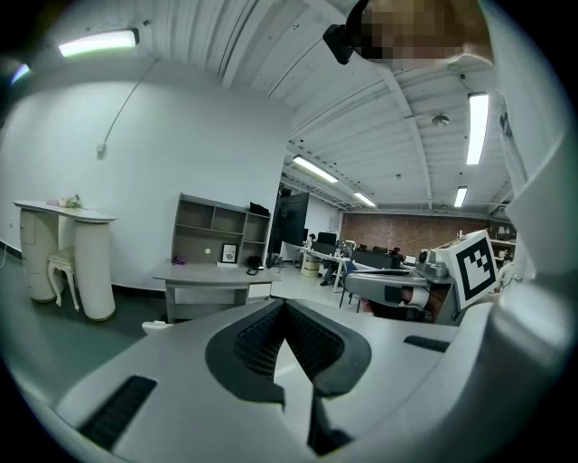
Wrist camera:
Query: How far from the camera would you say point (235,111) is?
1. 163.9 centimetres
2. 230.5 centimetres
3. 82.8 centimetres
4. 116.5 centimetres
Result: 4. 116.5 centimetres
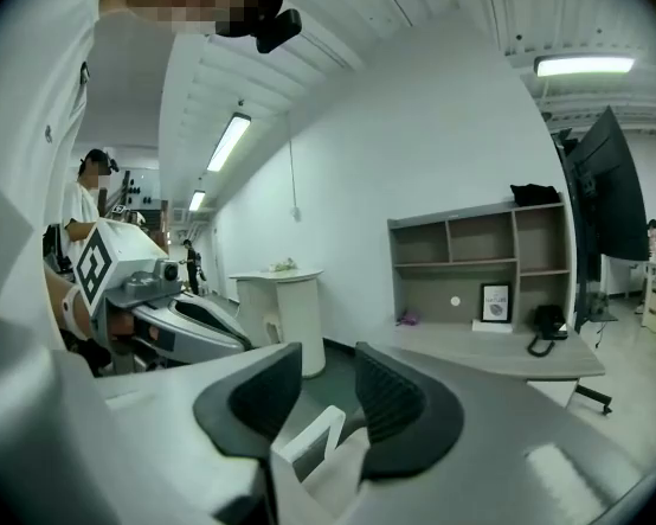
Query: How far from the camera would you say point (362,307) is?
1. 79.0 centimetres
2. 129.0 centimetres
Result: 2. 129.0 centimetres
